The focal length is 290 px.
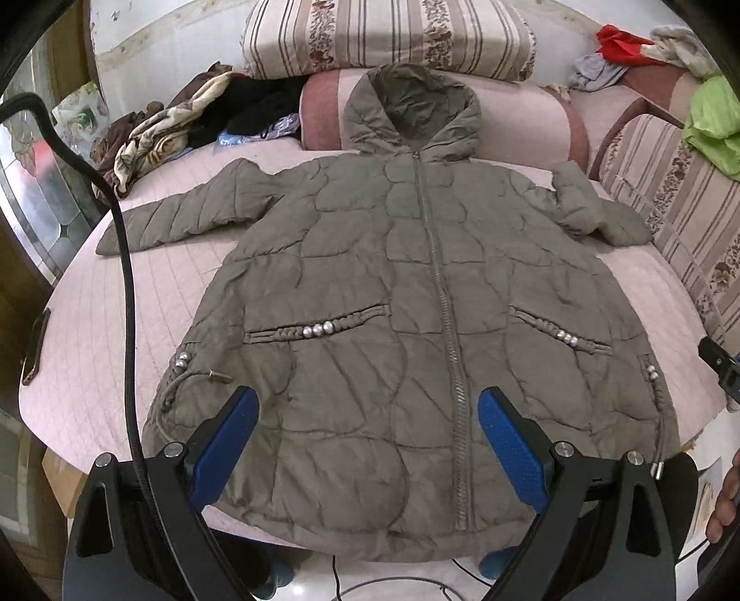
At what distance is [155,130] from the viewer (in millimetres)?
498

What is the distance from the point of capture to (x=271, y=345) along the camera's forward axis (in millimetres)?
242

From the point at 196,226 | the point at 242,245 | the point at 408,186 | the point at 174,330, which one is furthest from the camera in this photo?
the point at 408,186

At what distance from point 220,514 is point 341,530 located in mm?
115

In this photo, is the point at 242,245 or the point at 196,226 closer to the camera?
the point at 242,245

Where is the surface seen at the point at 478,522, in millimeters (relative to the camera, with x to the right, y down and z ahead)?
(79, 152, 151)

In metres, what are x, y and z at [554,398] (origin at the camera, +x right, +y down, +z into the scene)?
(0.157, 0.075, 0.196)

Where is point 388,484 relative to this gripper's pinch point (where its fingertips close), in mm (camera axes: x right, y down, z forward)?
(14, 84, 38)

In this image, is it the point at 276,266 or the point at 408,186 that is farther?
the point at 408,186

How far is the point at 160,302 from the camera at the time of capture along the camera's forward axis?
30.5 centimetres

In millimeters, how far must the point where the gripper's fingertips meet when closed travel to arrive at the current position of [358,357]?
98

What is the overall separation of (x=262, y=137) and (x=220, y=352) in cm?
63.7

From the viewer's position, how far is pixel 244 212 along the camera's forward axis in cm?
35.7

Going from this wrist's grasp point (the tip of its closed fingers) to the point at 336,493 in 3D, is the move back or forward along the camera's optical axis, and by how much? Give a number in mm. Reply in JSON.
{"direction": "forward", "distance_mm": 33}

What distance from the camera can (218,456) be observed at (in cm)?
7.2

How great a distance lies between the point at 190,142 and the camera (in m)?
0.61

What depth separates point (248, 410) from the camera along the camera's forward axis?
0.328 ft

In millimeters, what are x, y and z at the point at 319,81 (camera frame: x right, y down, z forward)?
(-123, -577, 541)

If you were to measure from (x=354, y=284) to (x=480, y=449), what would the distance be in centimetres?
18.7

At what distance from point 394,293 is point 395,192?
0.21 metres

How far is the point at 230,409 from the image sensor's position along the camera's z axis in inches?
3.53

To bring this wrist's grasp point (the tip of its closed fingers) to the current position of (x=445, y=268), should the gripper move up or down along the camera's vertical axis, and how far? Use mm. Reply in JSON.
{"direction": "up", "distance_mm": 81}

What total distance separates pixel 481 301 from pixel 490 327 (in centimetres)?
3.2

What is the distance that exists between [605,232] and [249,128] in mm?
836

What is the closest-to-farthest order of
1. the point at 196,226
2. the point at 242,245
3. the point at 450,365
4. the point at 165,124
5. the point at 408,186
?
the point at 450,365
the point at 242,245
the point at 196,226
the point at 408,186
the point at 165,124

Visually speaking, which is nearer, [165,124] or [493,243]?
[493,243]

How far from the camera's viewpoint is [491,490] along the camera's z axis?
16.1 centimetres
